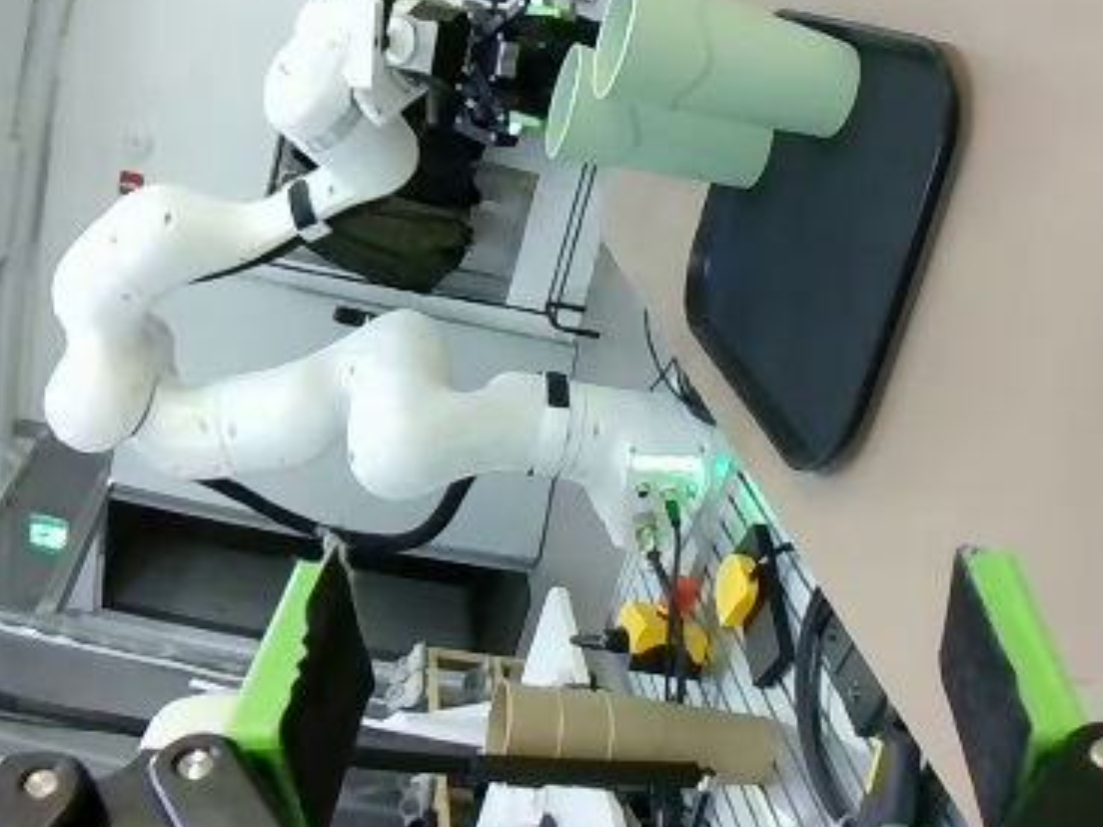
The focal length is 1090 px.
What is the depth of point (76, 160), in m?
4.22
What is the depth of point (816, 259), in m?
0.69
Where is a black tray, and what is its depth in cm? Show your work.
Pixel: (804, 265)
Endpoints: (752, 415), (882, 32)
Apparent size = sqrt((882 - 752)^2 + (415 - 32)^2) = 404 px
Physical size ≈ 26.5 cm
Depth = focal length * physical size / apparent size = 1090 * 26.5 / 404 = 71.5 cm
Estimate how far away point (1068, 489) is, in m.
0.42
